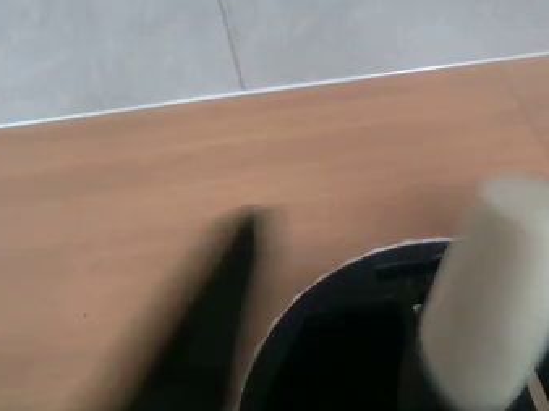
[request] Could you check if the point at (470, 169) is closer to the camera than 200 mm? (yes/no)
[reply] No.
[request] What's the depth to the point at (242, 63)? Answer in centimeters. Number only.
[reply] 67.2
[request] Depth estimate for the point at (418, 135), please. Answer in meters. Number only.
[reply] 0.573
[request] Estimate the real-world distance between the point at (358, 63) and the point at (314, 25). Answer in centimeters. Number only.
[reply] 7.4
